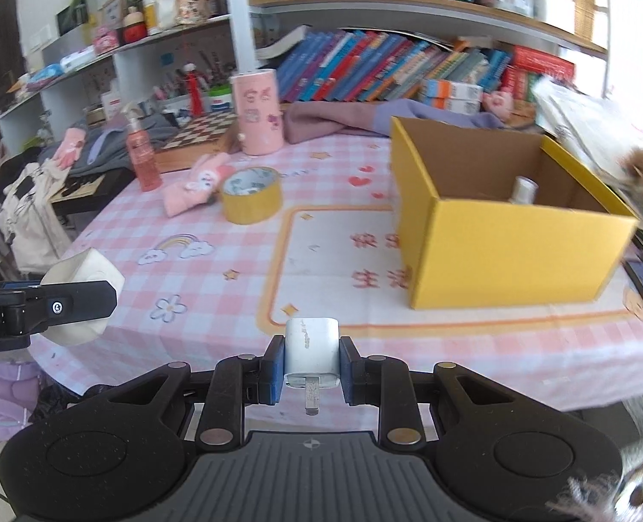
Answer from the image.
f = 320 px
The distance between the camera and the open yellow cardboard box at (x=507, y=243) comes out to 23 centimeters.
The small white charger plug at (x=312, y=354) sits 13 centimeters from the camera.
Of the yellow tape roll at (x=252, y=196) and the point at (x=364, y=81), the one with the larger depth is the point at (x=364, y=81).
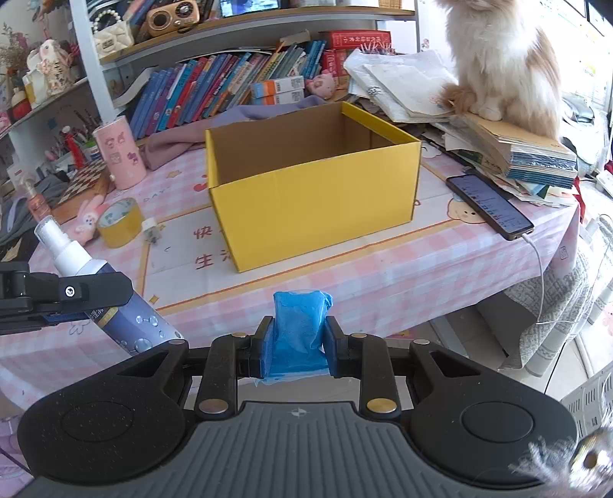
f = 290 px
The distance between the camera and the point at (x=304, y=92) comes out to 74 centimeters.
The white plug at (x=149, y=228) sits 39 centimeters from the camera.
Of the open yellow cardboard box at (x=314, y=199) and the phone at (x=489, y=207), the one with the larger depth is the phone.
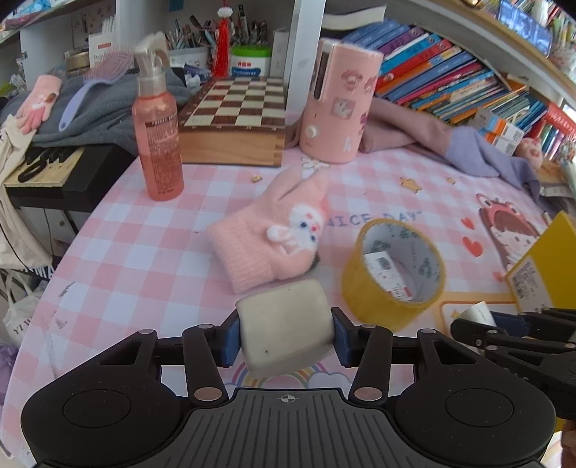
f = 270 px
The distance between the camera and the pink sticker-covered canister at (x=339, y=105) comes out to 30 centimeters.
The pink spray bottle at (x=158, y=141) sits 22 centimeters from the camera.
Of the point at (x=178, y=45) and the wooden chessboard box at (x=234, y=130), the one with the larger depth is the point at (x=178, y=45).
